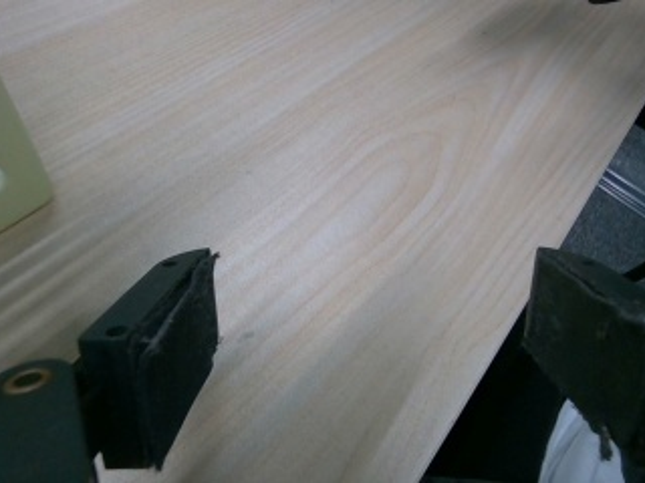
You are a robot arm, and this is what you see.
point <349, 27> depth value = 19.9 centimetres.
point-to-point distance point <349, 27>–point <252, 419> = 17.1 centimetres.
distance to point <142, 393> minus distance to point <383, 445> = -4.8 centimetres.
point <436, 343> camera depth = 13.0 centimetres.
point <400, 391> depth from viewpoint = 12.1 centimetres.
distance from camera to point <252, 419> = 11.1 centimetres.
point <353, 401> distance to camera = 11.7 centimetres.
